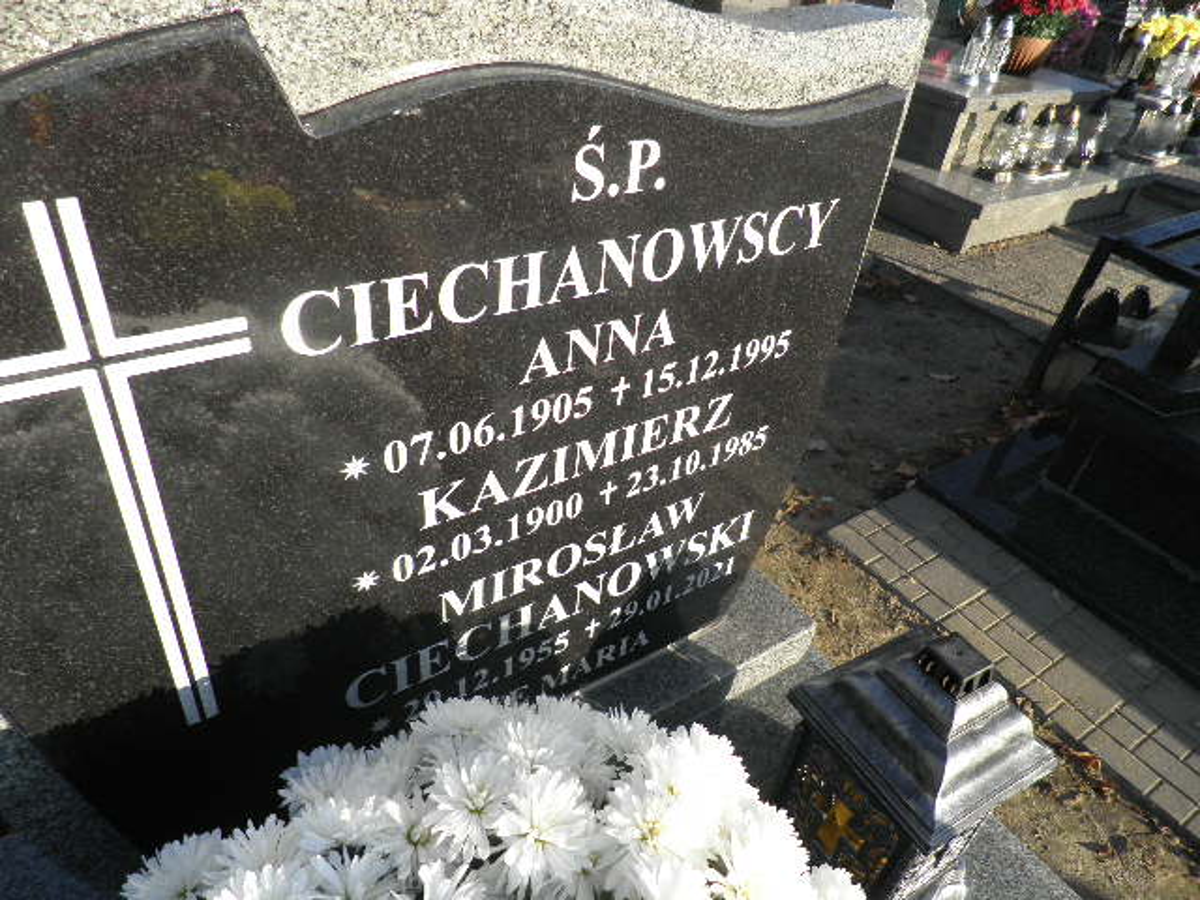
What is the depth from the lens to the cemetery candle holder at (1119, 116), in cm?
419.6
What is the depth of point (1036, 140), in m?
3.792
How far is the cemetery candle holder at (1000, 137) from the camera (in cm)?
372.5
